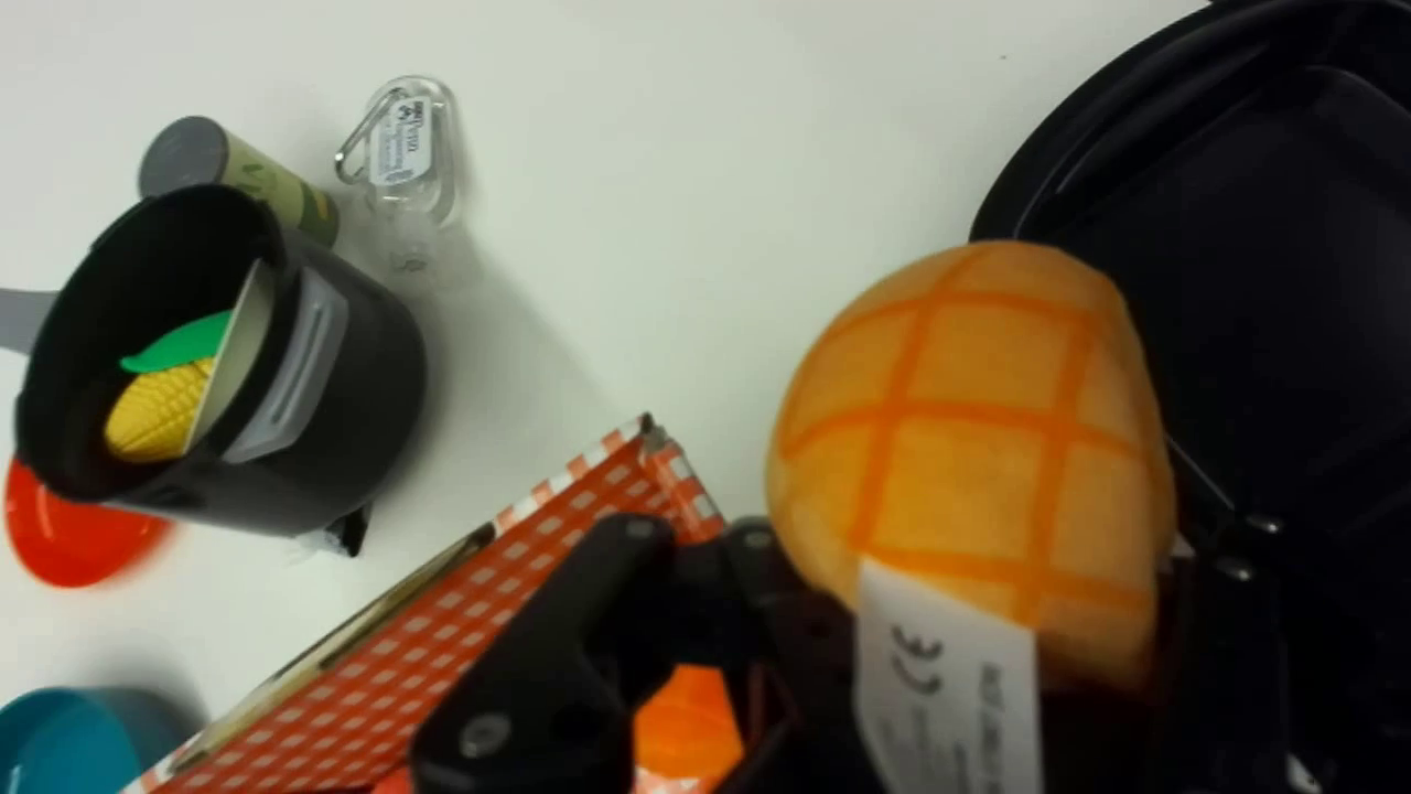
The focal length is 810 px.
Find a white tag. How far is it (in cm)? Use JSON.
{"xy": [948, 685], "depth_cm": 8.8}
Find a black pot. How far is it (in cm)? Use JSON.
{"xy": [375, 398], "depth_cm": 28.8}
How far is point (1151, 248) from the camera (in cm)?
25.9
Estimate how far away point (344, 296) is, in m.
0.279
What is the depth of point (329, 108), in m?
0.391
